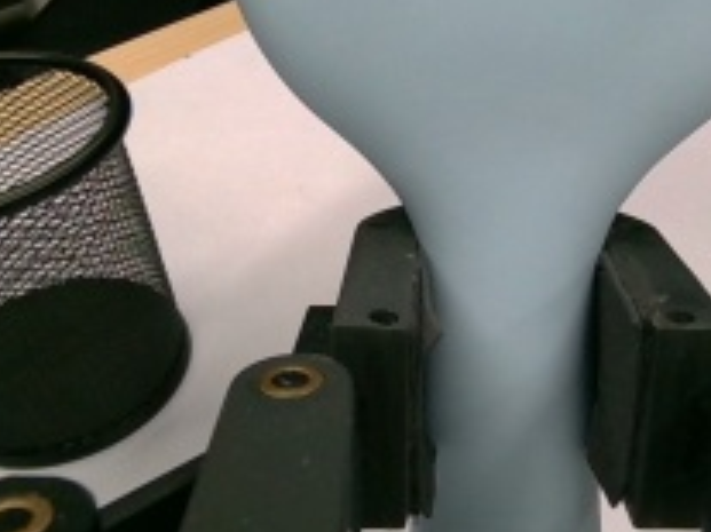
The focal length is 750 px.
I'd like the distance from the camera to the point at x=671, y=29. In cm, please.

It's roughly 7.4cm from the lens.

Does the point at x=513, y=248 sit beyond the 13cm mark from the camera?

no

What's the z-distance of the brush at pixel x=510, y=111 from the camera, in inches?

Roughly 3.2in.

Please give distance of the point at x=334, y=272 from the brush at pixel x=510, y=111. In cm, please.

About 22.7cm.

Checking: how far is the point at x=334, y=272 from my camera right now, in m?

I'd estimate 0.305m.

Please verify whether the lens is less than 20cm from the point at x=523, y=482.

yes

